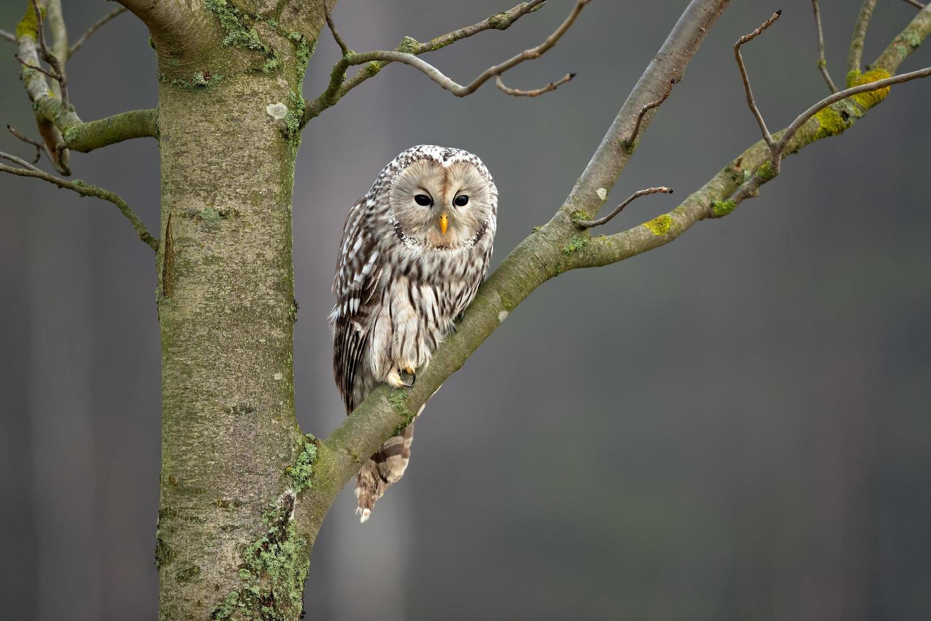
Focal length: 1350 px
(1) The thin twig at column 747, row 77 — depth, in feet?
Solution: about 6.7 ft
